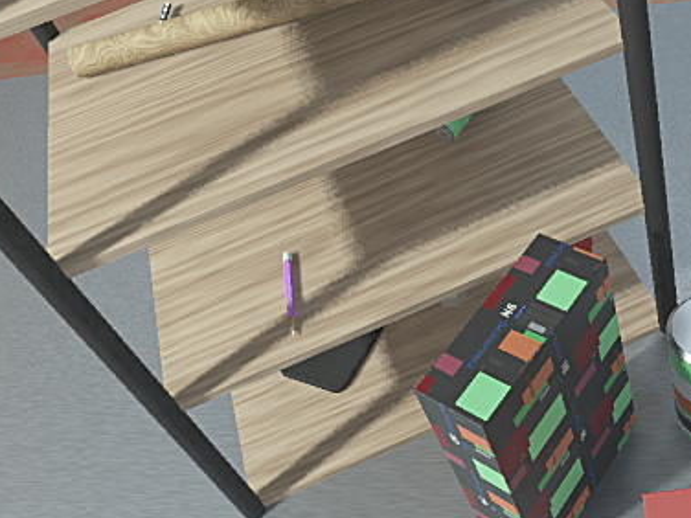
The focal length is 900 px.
What's the depth to pixel (x=184, y=300)?
Answer:
75.5 cm
Pick the nearer of pixel (x=379, y=416) and pixel (x=563, y=408).
Answer:
pixel (x=563, y=408)
Distance from pixel (x=563, y=408) to pixel (x=555, y=460)?
Answer:
4.4 cm
